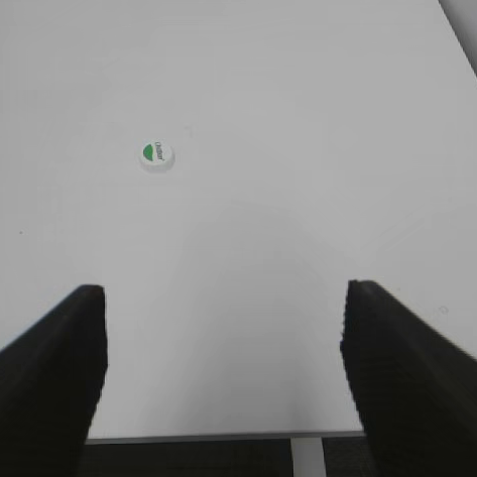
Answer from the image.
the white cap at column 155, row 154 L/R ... left
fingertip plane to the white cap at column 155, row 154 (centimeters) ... 33
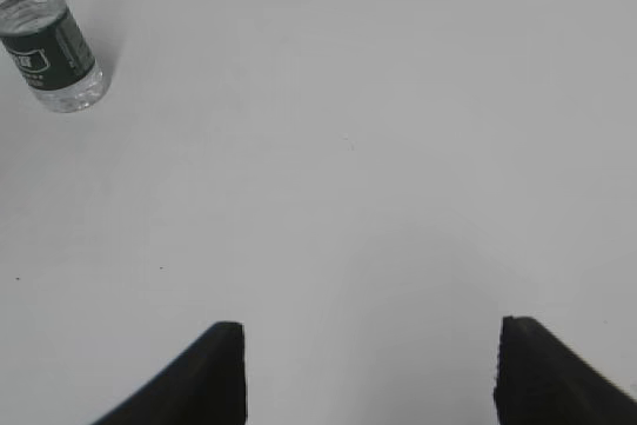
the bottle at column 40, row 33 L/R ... left
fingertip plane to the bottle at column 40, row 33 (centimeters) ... 37
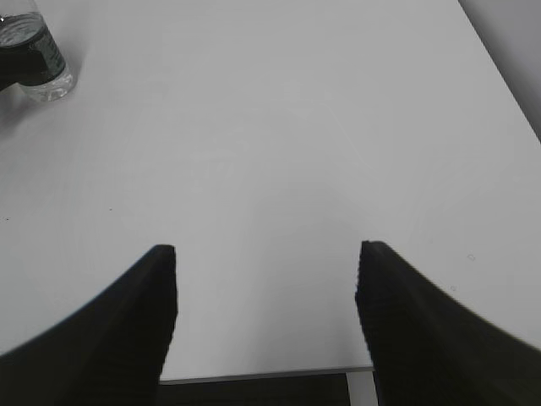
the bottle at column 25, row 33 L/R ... left
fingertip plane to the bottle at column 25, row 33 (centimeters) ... 37
